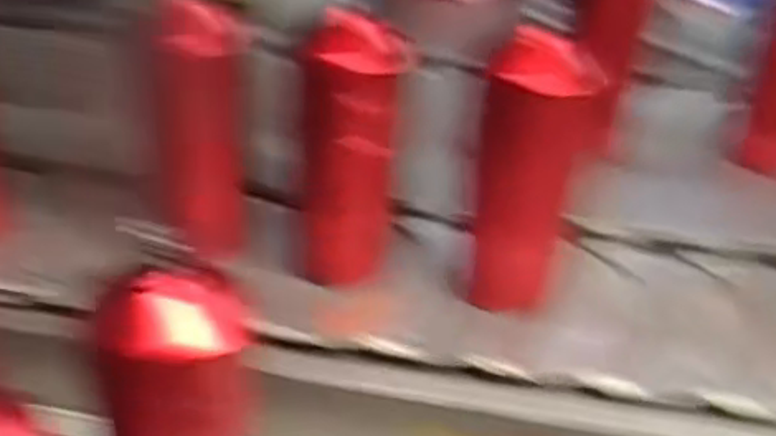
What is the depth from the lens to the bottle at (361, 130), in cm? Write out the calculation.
Edges: (354, 9), (354, 285)
Physical size parallel to the image plane ≈ 19.5 cm
Size in pixels = 285 − 9 = 276 px
Focal length ≈ 930 px
Depth = focal length × physical size / size in pixels = 930 × 19.5 / 276 = 65.7 cm
